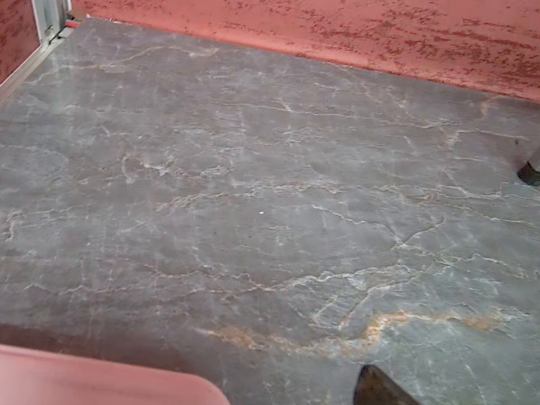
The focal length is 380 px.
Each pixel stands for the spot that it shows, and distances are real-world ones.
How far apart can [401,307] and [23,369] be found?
0.680ft

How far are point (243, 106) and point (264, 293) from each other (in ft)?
0.565

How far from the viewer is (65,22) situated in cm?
41.6

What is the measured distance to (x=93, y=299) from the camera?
20.3 cm

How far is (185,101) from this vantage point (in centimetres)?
33.6

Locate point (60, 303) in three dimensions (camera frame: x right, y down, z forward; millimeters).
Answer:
(-117, 54, 196)

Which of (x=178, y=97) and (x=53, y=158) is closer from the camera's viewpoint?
(x=53, y=158)

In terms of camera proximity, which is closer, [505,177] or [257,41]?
[505,177]

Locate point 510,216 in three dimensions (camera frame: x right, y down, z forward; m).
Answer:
(0.162, 0.007, 0.330)

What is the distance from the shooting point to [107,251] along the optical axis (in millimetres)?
223

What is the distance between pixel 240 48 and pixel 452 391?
0.327 meters

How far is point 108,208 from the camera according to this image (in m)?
0.243

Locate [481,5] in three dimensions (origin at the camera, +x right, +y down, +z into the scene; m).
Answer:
(0.190, -0.176, 0.417)

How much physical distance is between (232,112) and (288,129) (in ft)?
0.164

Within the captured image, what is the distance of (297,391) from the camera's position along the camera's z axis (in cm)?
20.8

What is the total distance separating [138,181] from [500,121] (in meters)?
0.333

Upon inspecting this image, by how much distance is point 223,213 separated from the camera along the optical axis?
10.47 inches

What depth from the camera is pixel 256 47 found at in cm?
45.3

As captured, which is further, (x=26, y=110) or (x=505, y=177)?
(x=505, y=177)

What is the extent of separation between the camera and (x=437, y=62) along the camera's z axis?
0.461 meters

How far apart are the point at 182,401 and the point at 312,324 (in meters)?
0.094

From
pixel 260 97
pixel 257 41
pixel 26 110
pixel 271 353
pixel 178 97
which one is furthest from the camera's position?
pixel 257 41

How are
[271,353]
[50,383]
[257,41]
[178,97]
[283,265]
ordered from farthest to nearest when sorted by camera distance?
1. [257,41]
2. [178,97]
3. [283,265]
4. [271,353]
5. [50,383]
